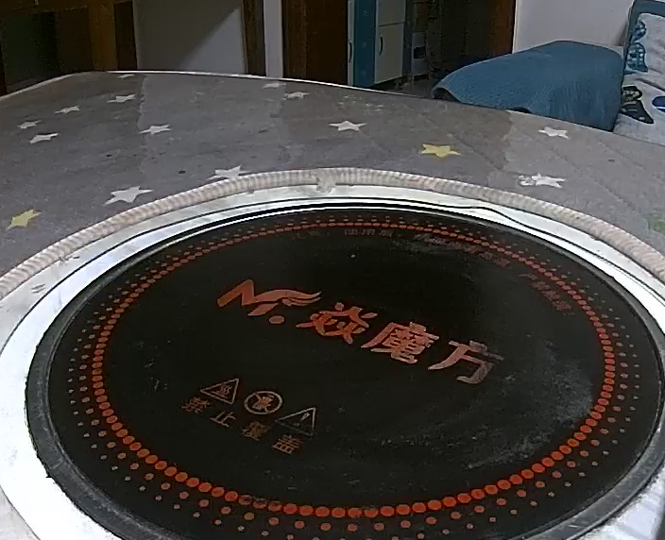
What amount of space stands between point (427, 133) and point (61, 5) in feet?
5.860

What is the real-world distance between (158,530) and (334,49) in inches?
98.60

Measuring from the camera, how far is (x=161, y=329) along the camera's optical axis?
0.821ft

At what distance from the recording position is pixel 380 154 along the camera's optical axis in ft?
1.357

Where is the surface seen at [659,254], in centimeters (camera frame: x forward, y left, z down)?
(29.4, -14.8, -1.2)

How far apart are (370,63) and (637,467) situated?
9.997 ft

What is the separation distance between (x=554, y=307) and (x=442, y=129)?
23.2cm

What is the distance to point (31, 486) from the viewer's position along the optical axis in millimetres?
178

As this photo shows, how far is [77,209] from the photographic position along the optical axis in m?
0.355

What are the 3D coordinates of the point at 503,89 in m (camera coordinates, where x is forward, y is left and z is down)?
(1.195, -0.294, -0.331)

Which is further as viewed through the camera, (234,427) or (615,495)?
(234,427)

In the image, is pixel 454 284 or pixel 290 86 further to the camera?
pixel 290 86

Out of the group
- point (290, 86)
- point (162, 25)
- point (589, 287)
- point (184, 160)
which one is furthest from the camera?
point (162, 25)

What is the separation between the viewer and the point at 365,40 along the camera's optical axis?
2959 millimetres

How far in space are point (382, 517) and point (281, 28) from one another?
2386 millimetres

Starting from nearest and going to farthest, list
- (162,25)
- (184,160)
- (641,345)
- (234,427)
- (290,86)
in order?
1. (234,427)
2. (641,345)
3. (184,160)
4. (290,86)
5. (162,25)

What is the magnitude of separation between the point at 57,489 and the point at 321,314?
11.6cm

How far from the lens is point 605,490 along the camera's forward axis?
171mm

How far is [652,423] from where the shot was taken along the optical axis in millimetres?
196

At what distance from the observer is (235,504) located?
17.1cm

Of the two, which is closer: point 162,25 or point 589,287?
point 589,287

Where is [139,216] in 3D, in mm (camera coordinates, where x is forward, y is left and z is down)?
(342, 96, -29)

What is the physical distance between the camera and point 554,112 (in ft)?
3.959
